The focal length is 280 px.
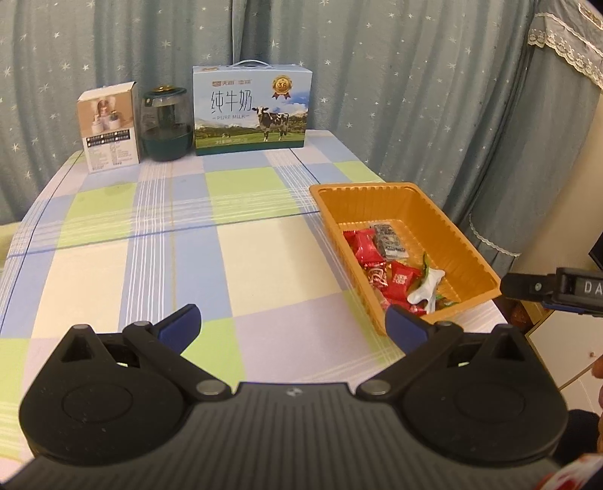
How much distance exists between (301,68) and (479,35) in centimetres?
84.6

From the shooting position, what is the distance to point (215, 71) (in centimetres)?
50.9

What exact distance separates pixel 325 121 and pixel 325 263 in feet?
2.090

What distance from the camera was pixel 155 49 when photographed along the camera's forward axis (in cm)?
61.3

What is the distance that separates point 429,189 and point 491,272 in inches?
39.12

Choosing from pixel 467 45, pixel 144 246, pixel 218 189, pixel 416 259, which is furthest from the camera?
pixel 467 45

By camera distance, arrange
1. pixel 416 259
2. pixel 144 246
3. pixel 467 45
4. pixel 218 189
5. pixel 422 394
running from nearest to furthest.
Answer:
pixel 422 394 < pixel 144 246 < pixel 416 259 < pixel 218 189 < pixel 467 45

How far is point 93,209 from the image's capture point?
0.437 m

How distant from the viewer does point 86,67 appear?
51.5 cm

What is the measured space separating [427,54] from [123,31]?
103.5cm

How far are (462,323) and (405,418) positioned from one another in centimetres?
37.1

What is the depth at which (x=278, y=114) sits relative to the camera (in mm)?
623

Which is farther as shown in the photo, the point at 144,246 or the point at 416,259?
the point at 416,259

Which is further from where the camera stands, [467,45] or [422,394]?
[467,45]

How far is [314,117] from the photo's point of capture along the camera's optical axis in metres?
0.856

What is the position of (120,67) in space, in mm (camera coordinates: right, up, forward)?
(-484, 478, 564)

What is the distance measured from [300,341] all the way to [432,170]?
3.716 feet

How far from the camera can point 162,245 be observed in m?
0.395

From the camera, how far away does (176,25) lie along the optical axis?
583 millimetres

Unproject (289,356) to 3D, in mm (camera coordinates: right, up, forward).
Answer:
(-5, -130, 292)

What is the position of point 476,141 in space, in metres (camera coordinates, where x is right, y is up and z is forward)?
(0.907, 0.481, 1.119)

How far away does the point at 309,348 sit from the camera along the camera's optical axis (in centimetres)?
30.2

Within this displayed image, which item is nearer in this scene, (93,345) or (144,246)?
(93,345)
